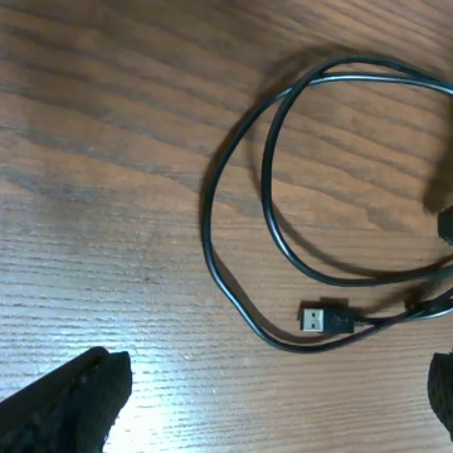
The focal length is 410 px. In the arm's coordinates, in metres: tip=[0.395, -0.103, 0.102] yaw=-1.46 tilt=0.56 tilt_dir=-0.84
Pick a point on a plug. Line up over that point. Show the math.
Plug: pixel (325, 320)
Going straight down, the gripper lands at: (172, 268)
Error right in the image ~ 0.084 m
Error up in the image ~ -0.039 m
Image right, in the arm's axes = (cos(yaw), sin(yaw)) = (cos(-1.46), sin(-1.46)) = (0.111, -0.994)
Image up, in the arm's axes = (-sin(yaw), cos(yaw)) = (0.994, 0.111)
Move = error right * image right + error up * image up = 0.084 * (0.111, -0.994) + (-0.039) * (0.994, 0.111) = (-0.029, -0.088) m
Goal = tip + move = (0.395, -0.103) + (-0.029, -0.088) = (0.366, -0.191) m
Length of the move = sqrt((-0.029)**2 + (-0.088)**2) = 0.093 m
Lined up to begin with (within 0.02 m)? 0.093 >= 0.02, so no
